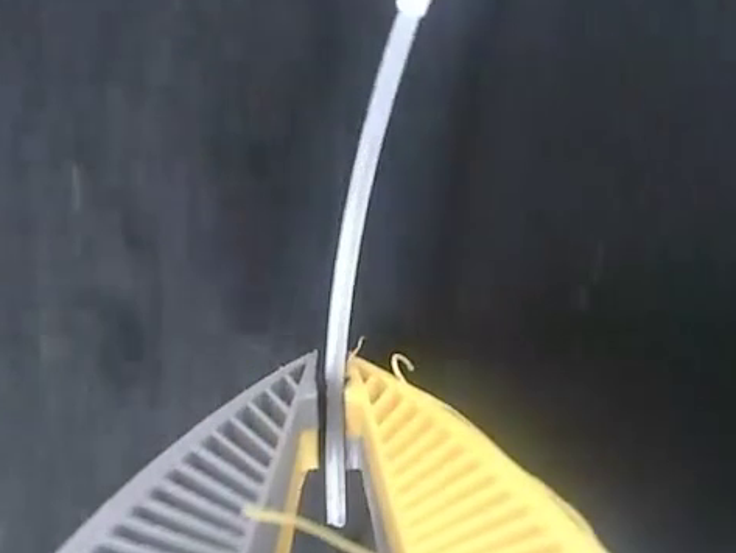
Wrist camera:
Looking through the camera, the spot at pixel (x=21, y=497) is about 0.155 metres away.
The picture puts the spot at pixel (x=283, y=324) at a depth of 0.139 metres.
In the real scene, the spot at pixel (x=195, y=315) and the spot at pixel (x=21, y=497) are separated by 0.058 metres, point to point.
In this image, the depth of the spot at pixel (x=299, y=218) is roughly 0.135 metres.
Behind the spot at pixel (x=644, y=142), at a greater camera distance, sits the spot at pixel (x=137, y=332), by 0.021 metres.
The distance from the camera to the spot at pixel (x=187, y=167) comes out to 0.137 metres.
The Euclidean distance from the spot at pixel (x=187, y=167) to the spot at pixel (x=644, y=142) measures 0.084 metres.
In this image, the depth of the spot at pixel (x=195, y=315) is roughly 0.142 metres.
